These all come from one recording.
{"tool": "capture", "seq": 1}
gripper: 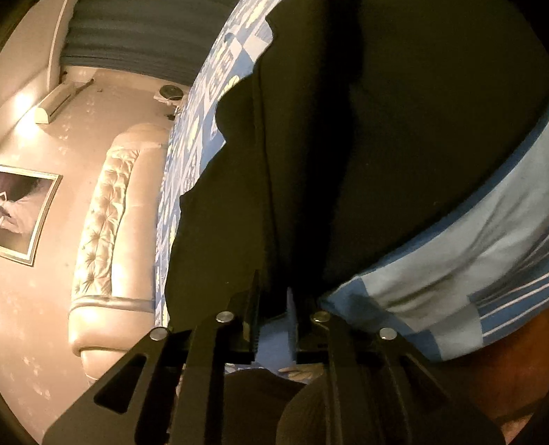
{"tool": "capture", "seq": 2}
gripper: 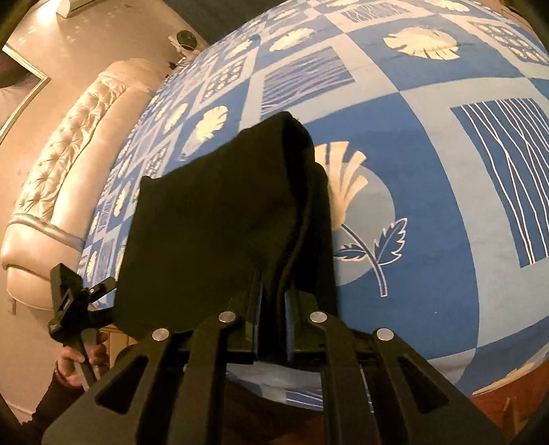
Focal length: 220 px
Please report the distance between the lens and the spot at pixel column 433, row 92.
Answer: about 5.7 inches
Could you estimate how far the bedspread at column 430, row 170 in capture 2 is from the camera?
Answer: about 5.3 inches
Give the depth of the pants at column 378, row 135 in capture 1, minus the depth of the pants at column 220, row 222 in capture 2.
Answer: -3.0 inches
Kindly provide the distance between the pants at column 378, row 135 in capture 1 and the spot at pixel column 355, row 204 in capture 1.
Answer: about 1.4 inches
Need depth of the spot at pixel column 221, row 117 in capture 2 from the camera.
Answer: about 14.7 inches
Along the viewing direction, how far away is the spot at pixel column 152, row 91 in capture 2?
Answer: about 50.4 inches
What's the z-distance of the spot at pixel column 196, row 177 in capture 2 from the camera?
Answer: about 7.6 inches
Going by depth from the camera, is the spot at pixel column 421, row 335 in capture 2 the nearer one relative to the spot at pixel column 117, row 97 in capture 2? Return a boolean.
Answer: true
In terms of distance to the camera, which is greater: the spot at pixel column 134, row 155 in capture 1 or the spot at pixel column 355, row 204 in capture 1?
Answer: the spot at pixel column 134, row 155 in capture 1
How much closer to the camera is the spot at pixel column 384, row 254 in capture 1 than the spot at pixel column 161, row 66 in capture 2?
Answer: 51.4 inches
